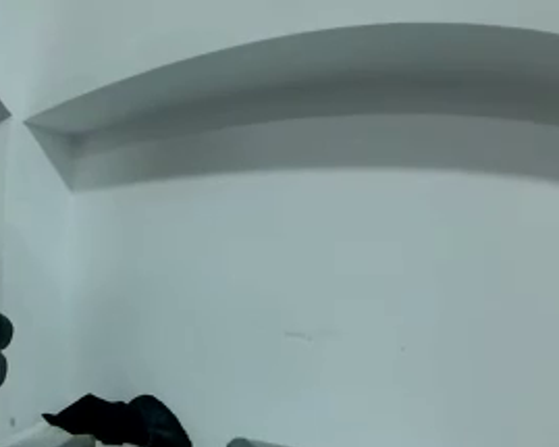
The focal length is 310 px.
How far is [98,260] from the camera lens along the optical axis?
25.12 inches

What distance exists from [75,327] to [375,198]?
2.341 ft

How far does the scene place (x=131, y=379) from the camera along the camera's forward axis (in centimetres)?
58.2

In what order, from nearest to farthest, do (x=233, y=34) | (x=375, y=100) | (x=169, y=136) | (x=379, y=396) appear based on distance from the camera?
(x=233, y=34) < (x=379, y=396) < (x=375, y=100) < (x=169, y=136)

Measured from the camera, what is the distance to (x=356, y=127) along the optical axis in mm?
557

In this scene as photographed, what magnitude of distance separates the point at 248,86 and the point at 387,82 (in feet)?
0.78

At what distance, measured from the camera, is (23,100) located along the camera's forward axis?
1.794ft

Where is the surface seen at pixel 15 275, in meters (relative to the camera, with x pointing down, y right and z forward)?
(0.093, -0.557, 0.510)

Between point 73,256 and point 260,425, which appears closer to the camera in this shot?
point 260,425

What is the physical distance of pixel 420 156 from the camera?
1.746 feet

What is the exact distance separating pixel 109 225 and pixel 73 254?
5.37 inches

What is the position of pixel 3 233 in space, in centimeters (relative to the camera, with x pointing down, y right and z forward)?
(-0.3, -56.7, 49.4)

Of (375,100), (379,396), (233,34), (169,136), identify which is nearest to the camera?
(233,34)

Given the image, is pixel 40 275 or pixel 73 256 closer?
pixel 40 275

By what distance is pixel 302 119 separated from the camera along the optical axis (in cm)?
57.7

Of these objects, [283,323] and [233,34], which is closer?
[233,34]

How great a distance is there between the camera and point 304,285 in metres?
0.54

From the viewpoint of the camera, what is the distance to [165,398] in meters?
0.56

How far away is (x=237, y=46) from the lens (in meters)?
0.45

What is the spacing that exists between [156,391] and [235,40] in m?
0.66

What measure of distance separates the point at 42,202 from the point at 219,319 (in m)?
0.49

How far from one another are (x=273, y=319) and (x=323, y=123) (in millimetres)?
348

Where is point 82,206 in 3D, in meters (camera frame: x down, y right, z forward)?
(-0.057, -0.467, 0.665)
